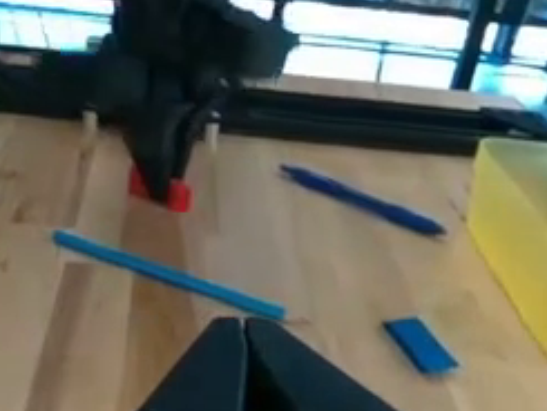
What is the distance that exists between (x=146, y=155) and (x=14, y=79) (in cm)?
23.2

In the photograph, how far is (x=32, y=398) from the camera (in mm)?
346

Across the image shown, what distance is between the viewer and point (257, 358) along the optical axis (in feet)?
0.29

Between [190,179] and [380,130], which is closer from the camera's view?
[190,179]

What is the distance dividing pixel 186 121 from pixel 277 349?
0.37 meters

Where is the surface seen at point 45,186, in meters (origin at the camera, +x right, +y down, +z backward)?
(-0.171, -0.014, -0.530)

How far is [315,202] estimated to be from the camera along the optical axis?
57.7 cm

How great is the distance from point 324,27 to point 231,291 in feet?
10.84

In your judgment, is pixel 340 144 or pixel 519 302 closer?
pixel 519 302

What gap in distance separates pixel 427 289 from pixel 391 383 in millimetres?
104

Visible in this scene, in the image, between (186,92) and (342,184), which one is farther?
(342,184)

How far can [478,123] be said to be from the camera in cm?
73.6

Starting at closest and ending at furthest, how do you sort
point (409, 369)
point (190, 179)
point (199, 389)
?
point (199, 389) → point (409, 369) → point (190, 179)

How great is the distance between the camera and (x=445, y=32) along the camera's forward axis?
11.871 feet

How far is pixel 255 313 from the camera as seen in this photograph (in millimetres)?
440

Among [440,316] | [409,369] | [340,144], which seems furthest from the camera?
[340,144]

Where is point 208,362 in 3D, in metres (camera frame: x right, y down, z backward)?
(-0.008, 0.019, -0.086)

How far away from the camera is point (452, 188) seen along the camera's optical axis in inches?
25.04

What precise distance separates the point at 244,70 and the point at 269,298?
141mm

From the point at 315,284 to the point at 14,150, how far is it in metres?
0.27

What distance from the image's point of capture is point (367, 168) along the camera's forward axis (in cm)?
64.6

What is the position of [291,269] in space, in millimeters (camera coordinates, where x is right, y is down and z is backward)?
(11, 43, -488)

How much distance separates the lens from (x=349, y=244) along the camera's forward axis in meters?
0.53
